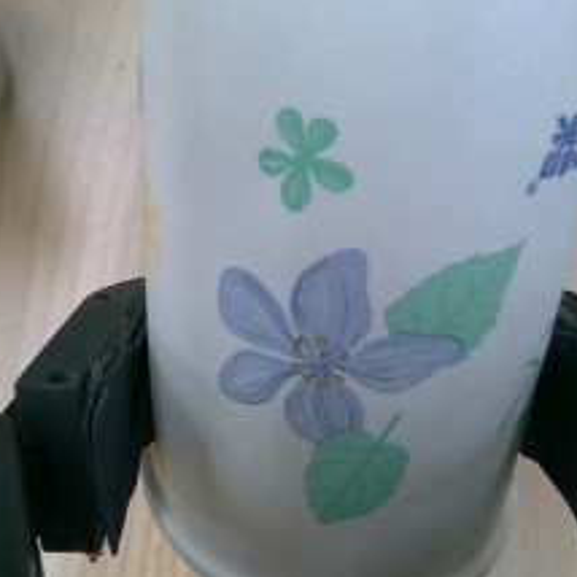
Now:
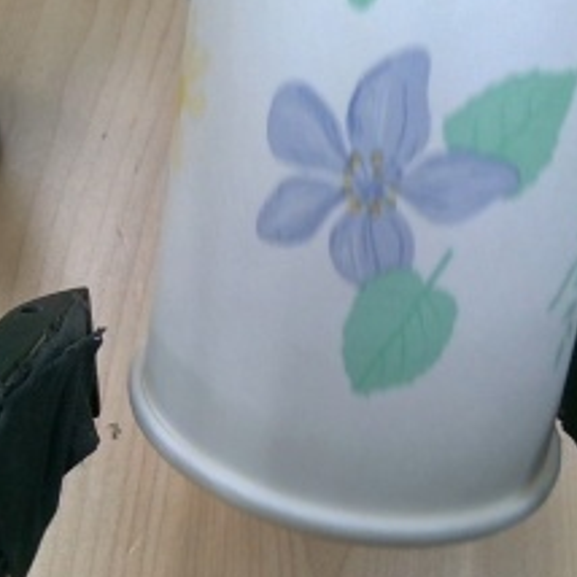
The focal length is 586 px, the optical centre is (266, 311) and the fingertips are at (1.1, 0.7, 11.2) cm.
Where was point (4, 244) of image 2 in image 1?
[21, 190]
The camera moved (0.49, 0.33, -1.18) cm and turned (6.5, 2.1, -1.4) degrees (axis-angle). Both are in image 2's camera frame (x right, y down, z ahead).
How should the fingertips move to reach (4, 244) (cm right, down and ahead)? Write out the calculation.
Same point in image 1: (21, 190)
Lens distortion: small
Without the rotation = (21, 190) rotated by (-6.5, -2.1, 1.4) degrees = (2, 250)
Parallax in y = 250 - 244 = 6 px, too small to triangulate
Estimated depth ≈ 19.1 cm
Right of the camera = (x - centre x) × depth / focal length = (4 - 266) × 19.1 / 586 = -8.5 cm
Down from the camera = (y - centre y) × depth / focal length = (244 - 311) × 19.1 / 586 = -2.2 cm
Offset = (right, down, depth) - fingertips = (-8.5, -2.2, 19.1) - (1.1, 0.7, 11.2) = (-9.6, -2.9, 7.9) cm
Would closing now pinch that exact spot? no
